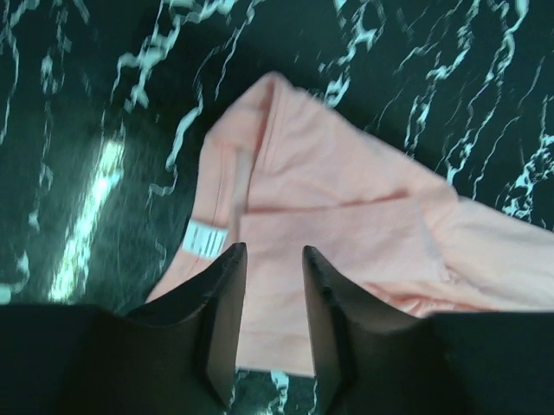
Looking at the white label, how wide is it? approximately 0.031 m
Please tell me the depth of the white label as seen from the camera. approximately 0.266 m
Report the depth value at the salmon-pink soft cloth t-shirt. approximately 0.270 m
